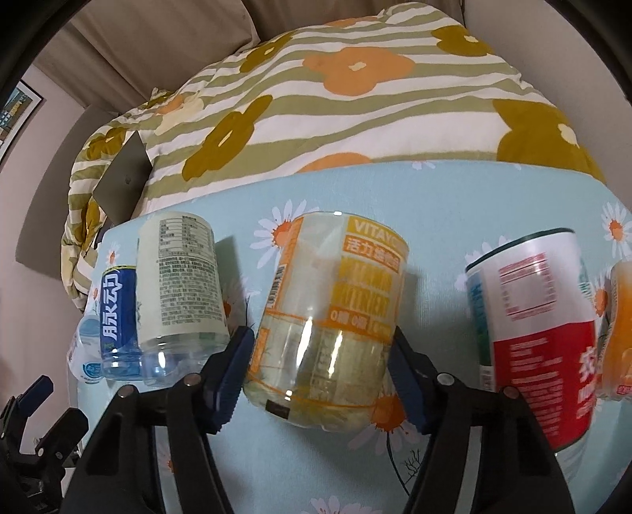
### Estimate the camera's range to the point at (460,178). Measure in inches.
5.4 in

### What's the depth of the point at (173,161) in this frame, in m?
0.610 m

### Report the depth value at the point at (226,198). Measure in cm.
19.6 cm

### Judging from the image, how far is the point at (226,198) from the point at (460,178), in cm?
18.8 cm

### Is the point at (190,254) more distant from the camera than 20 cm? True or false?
False

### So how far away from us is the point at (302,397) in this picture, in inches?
3.0 in

